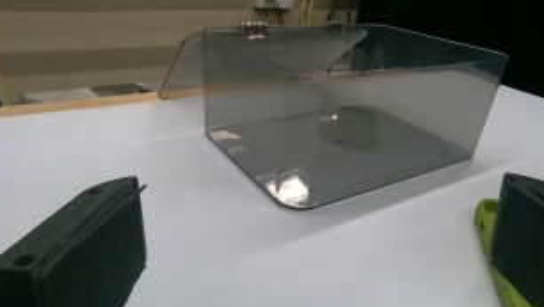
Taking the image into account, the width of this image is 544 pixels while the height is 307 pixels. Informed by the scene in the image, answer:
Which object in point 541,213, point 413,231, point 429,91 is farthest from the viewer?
point 429,91

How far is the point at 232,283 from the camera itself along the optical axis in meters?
0.207

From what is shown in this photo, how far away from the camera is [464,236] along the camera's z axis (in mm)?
258

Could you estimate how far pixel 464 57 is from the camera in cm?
36.2

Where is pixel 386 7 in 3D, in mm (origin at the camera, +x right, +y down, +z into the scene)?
(443, -563, 1499)

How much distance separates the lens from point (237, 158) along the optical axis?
1.049 ft

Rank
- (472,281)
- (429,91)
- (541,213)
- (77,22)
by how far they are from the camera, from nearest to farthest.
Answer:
(541,213) < (472,281) < (429,91) < (77,22)

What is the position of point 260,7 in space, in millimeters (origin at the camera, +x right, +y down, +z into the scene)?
(-45, -575, 1541)

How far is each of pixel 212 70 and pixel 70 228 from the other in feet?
0.893

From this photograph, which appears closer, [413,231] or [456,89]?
[413,231]

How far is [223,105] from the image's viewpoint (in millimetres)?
323

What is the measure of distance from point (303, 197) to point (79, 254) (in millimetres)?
210

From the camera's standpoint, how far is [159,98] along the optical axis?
0.514 meters

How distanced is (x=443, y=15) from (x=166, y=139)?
1391 millimetres

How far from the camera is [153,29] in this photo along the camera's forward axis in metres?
1.401

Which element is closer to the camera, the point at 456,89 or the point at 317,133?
the point at 317,133

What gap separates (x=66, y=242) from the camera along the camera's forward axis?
0.065 m

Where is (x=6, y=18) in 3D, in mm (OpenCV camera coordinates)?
(-796, -404, 1167)

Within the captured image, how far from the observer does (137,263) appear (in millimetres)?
88

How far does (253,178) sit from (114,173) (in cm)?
11.0

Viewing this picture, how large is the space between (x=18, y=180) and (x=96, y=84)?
121.8 cm

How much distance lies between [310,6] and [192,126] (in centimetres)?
141.6

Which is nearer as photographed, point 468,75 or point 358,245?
point 358,245
